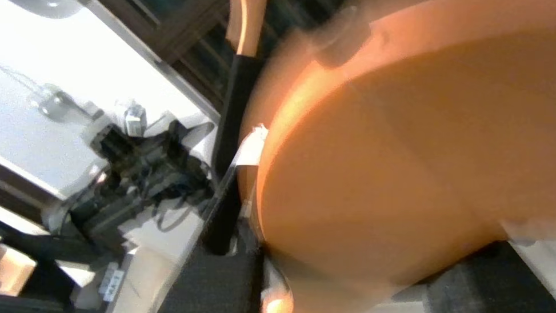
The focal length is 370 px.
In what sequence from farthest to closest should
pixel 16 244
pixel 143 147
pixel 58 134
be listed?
pixel 58 134 → pixel 143 147 → pixel 16 244

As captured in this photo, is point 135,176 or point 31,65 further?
point 31,65

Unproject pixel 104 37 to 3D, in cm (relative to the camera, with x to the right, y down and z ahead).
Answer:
(-70.0, -48.4, 154.8)

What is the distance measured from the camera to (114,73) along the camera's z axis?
1.613m

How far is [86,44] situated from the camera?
154.8 centimetres

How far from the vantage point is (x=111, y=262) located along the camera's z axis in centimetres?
46.8

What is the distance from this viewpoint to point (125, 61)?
1.602 meters

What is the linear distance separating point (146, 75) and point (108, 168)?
101.0 centimetres

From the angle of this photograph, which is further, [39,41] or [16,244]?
[39,41]

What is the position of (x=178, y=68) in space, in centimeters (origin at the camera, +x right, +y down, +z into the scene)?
(-45.3, -40.1, 172.1)

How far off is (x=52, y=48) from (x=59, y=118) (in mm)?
288

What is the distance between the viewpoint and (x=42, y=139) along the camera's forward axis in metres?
1.425

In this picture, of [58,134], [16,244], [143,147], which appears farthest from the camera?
[58,134]

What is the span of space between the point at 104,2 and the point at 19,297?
147.8 centimetres

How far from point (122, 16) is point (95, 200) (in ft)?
3.711

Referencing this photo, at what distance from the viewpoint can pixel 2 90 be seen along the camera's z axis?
4.658ft

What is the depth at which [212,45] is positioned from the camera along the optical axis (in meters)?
1.681

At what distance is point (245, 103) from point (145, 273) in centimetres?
24.7

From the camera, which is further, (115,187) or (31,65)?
(31,65)

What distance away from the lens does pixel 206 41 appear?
65.83 inches

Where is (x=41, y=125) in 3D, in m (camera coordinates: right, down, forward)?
(-0.885, -0.117, 1.448)

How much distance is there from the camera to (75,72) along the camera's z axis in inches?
62.38

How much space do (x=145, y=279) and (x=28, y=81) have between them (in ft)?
4.518
